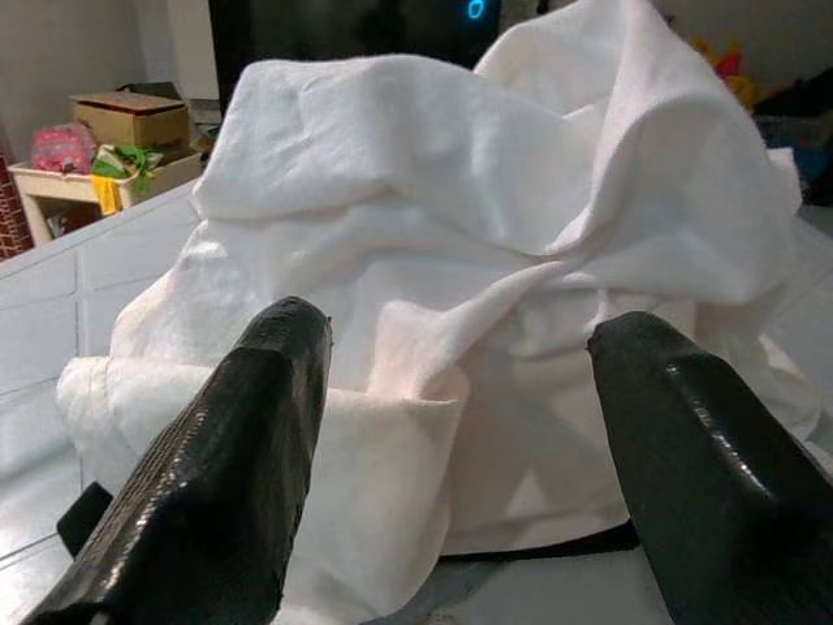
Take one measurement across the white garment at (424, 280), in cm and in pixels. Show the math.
Real size ≈ 16.9 cm
Edges: (340, 62), (527, 547)
Size in the image = √((527 - 340)² + (547 - 62)²) = 520 px
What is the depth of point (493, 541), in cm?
18.1
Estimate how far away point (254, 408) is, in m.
0.066
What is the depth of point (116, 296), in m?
0.364
